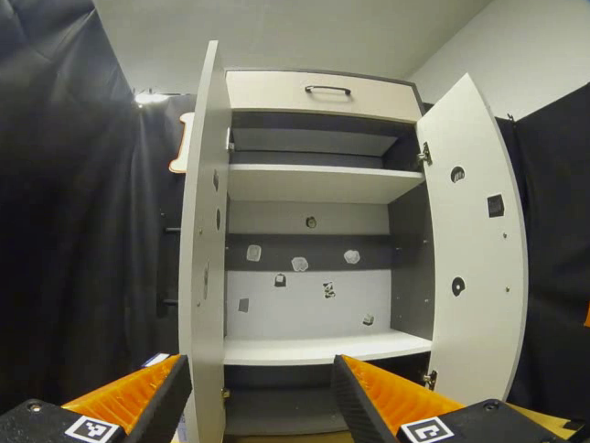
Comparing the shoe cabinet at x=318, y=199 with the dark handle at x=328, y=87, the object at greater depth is the shoe cabinet.
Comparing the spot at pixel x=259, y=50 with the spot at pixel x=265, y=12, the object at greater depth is the spot at pixel x=259, y=50.
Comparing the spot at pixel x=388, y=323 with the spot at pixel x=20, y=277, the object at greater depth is the spot at pixel x=388, y=323.
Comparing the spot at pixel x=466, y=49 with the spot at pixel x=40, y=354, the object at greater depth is the spot at pixel x=466, y=49.
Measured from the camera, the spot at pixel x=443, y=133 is 55 cm away.
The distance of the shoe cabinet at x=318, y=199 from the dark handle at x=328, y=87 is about 36 cm.
